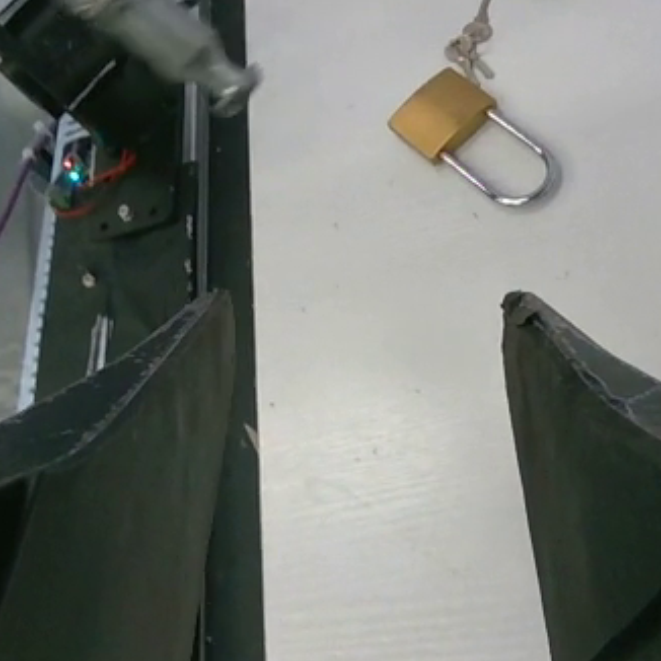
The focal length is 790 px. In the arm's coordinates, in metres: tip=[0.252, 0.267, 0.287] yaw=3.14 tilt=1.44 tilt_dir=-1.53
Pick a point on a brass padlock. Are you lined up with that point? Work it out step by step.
Brass padlock: pixel (449, 108)
Going straight down, the gripper lands at: (552, 537)
Error right in the picture ~ -0.033 m
Error up in the picture ~ 0.254 m
Picture right, in the arm's axes = (cos(yaw), sin(yaw)) = (cos(3.14), sin(3.14)) = (-1.000, 0.002)
Picture up, in the arm's axes = (-sin(yaw), cos(yaw)) = (-0.002, -1.000)
Move = error right * picture right + error up * picture up = -0.033 * (-1.000, 0.002) + 0.254 * (-0.002, -1.000) = (0.032, -0.254) m
Target = tip + move = (0.252, 0.267) + (0.032, -0.254) = (0.284, 0.013) m
Length of the move = sqrt(0.032**2 + (-0.254)**2) = 0.256 m
Lined up (within 0.02 m)? 0.256 >= 0.02, so no
